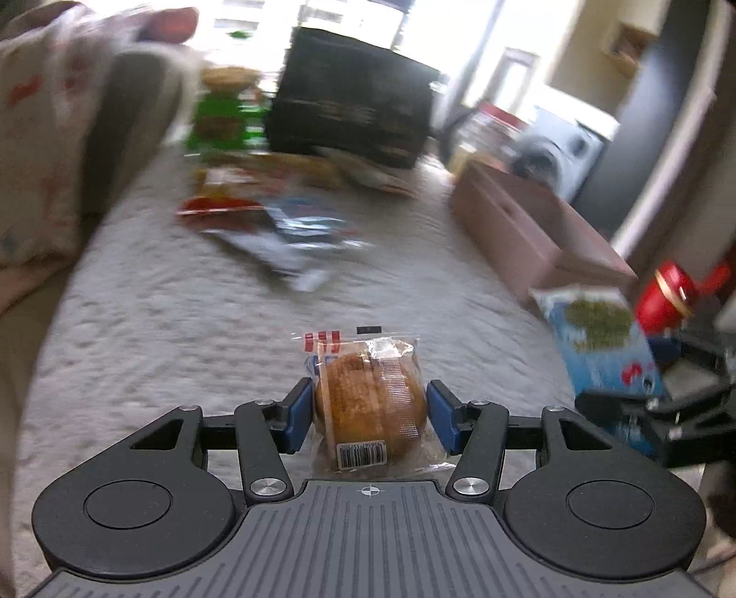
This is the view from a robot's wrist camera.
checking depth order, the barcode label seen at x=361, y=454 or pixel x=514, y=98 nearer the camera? The barcode label seen at x=361, y=454, I think.
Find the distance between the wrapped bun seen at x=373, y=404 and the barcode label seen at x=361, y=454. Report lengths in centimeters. The distance is about 1.9 cm.
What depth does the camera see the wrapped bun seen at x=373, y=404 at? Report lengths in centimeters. Approximately 12.5 cm.
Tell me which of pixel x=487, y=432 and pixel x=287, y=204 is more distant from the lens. That would be pixel x=287, y=204.
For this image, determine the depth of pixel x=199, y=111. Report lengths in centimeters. The depth is 30.7 cm.
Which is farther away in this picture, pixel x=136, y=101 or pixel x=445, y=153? Pixel x=445, y=153, it's more distant.
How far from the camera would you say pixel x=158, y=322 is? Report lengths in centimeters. Estimated at 16.8 cm.
